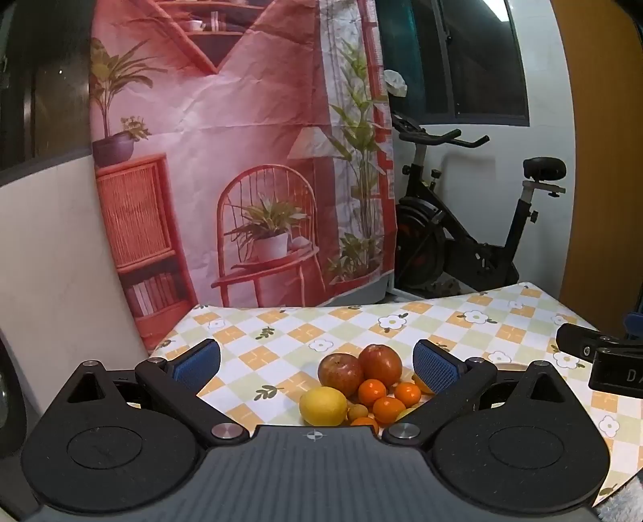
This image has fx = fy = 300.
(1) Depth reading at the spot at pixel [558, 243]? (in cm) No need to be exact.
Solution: Measured from the camera, the spot at pixel [558, 243] is 115 centimetres away.
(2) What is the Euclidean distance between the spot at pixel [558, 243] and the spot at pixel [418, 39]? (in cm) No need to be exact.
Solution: Between the spot at pixel [558, 243] and the spot at pixel [418, 39], the distance is 157 centimetres.
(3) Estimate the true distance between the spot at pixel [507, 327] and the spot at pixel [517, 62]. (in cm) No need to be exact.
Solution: Going straight from the spot at pixel [507, 327] to the spot at pixel [517, 62] covers 148 centimetres.
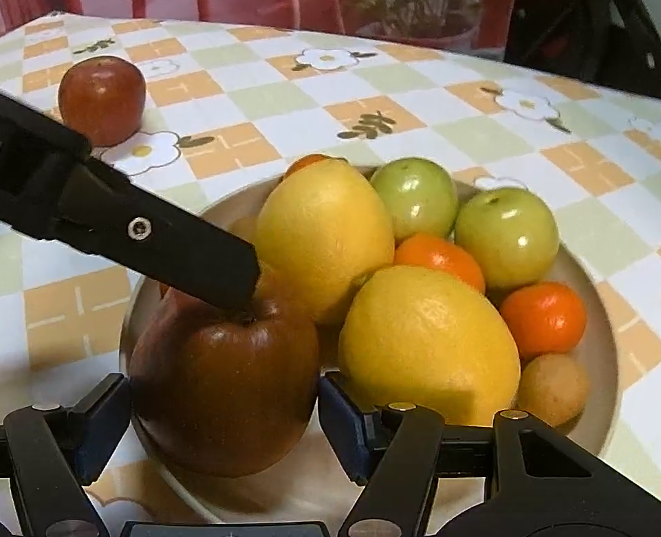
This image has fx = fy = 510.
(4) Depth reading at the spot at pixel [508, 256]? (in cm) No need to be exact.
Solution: Measured from the camera, the spot at pixel [508, 256] is 20 centimetres away.
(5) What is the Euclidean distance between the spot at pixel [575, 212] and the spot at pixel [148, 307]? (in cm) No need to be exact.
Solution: Between the spot at pixel [575, 212] and the spot at pixel [148, 307], the distance is 25 centimetres.
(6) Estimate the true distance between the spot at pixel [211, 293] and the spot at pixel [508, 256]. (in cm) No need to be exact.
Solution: Going straight from the spot at pixel [211, 293] to the spot at pixel [508, 256] covers 13 centimetres.
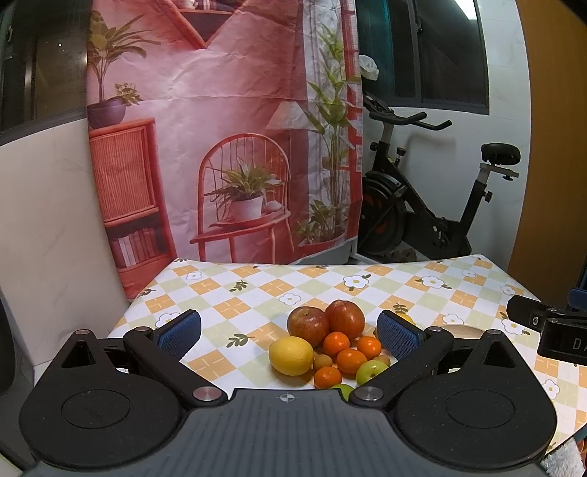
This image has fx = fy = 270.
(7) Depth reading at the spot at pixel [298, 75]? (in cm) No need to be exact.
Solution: Measured from the camera, the spot at pixel [298, 75] is 99 centimetres away.
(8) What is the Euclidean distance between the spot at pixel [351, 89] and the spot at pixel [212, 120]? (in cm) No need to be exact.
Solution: Between the spot at pixel [351, 89] and the spot at pixel [212, 120], the distance is 77 centimetres.
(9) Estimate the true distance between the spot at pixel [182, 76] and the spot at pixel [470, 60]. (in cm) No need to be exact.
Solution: Going straight from the spot at pixel [182, 76] to the spot at pixel [470, 60] covers 155 centimetres.
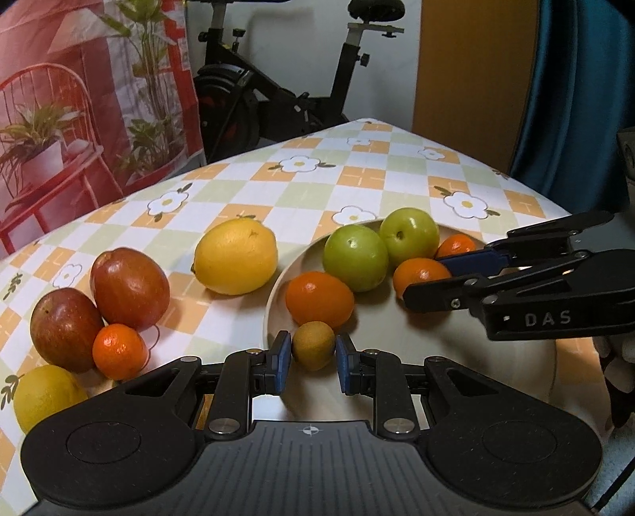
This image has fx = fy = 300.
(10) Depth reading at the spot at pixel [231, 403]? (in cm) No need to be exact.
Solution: Measured from the camera, the spot at pixel [231, 403] is 7 centimetres away.
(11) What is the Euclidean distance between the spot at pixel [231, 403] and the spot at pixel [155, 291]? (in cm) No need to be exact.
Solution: Between the spot at pixel [231, 403] and the spot at pixel [155, 291], the distance is 15 centimetres.
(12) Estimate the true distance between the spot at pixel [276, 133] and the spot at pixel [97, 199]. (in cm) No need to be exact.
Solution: Going straight from the spot at pixel [276, 133] to the spot at pixel [97, 199] covers 81 centimetres.
